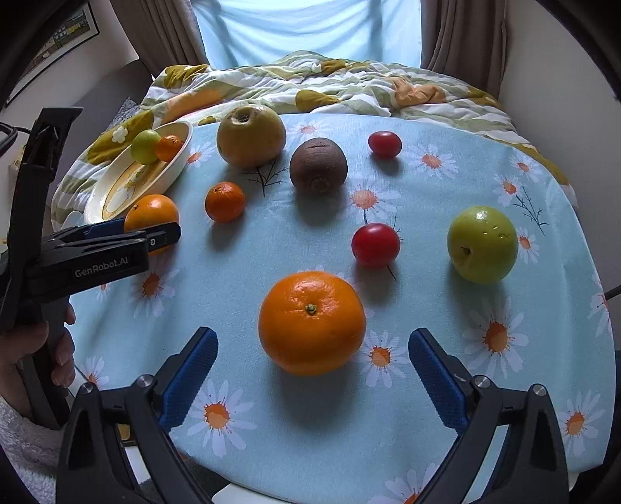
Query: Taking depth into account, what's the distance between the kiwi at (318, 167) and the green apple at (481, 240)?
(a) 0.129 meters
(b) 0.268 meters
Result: (a) 0.129 meters
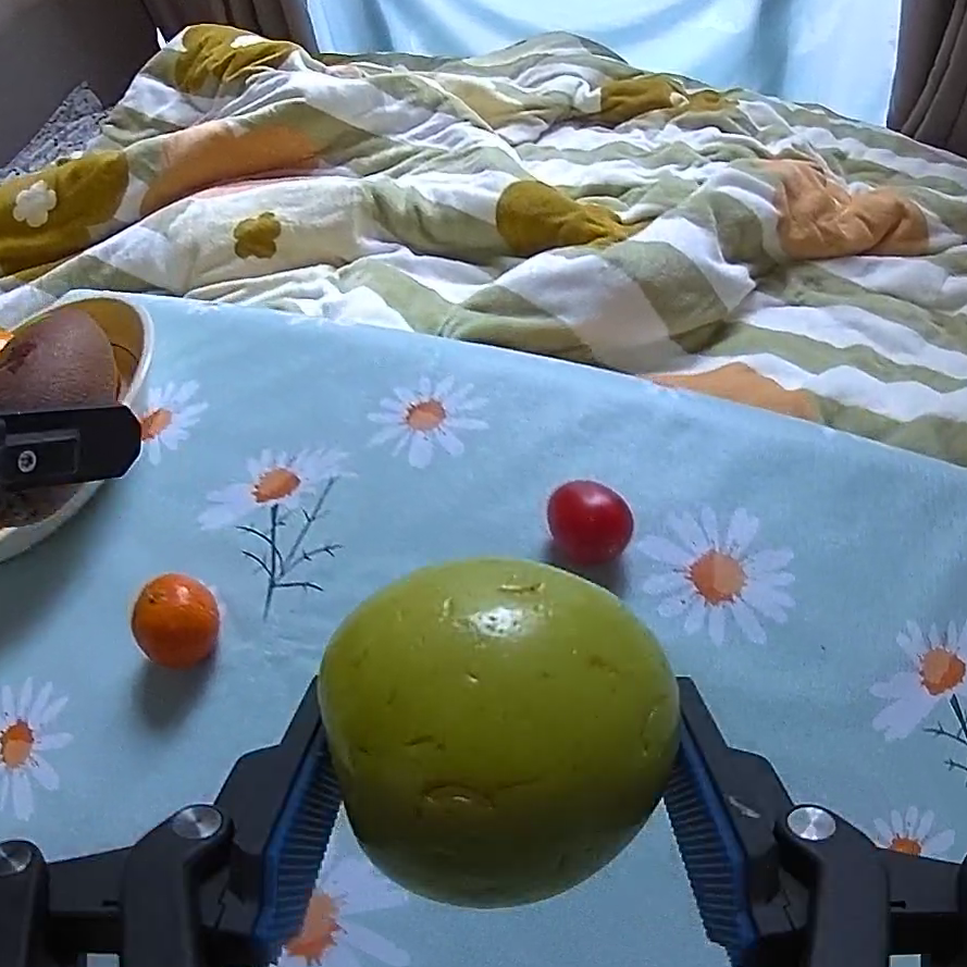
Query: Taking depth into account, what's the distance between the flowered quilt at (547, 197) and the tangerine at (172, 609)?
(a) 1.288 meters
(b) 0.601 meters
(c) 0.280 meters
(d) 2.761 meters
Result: (b) 0.601 meters
